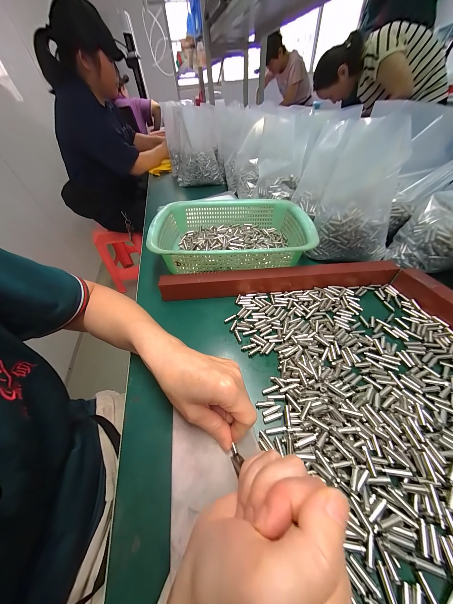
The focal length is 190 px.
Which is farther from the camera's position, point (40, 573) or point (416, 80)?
point (416, 80)

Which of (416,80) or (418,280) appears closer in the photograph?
(418,280)

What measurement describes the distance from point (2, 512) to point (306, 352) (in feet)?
0.982

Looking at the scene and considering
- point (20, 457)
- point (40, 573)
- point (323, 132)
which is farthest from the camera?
point (323, 132)

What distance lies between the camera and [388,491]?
161 mm

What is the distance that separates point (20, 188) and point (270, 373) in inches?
59.06

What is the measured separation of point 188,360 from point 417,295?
361 millimetres

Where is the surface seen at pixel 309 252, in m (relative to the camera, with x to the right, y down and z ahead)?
(0.172, -0.103, 0.402)

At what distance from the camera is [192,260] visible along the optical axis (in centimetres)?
32.9

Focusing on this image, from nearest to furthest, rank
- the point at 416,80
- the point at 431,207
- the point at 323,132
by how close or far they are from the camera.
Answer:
1. the point at 431,207
2. the point at 323,132
3. the point at 416,80

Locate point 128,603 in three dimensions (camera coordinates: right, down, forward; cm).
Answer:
(-6.8, 20.9, 13.4)

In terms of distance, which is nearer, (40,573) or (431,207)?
(40,573)

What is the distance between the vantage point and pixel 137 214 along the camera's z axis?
1046 mm

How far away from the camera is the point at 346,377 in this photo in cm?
23.2

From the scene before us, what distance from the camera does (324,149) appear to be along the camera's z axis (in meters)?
0.379

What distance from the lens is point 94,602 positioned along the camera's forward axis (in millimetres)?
230

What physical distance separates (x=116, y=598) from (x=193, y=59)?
1.869m

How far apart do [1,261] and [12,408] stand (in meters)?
0.141

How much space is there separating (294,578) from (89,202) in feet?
4.351

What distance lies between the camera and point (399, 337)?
26.8 centimetres

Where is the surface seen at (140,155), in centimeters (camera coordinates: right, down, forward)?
(-38.4, -65.3, 86.0)

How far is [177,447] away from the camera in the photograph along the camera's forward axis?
19.3 centimetres

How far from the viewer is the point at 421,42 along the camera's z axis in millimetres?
806
